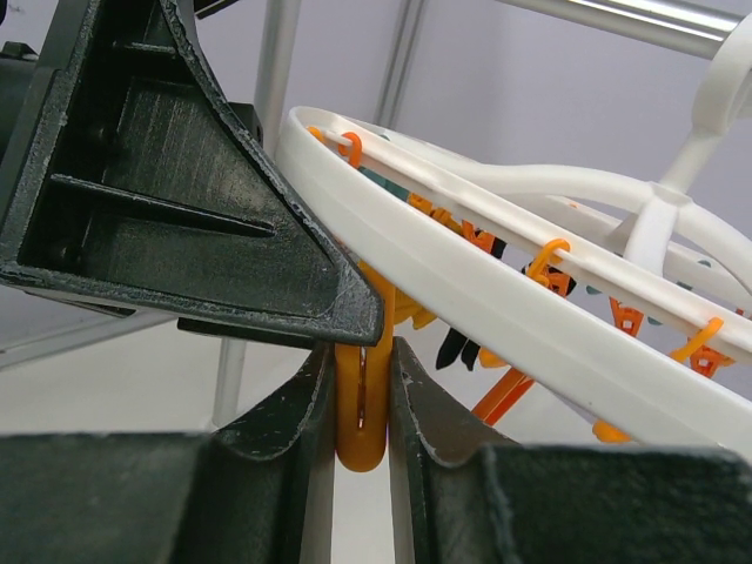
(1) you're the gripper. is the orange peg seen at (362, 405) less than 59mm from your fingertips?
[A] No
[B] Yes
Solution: B
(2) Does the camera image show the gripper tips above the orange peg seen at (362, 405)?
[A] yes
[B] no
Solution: A
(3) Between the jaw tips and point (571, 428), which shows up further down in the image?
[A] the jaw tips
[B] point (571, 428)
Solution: B
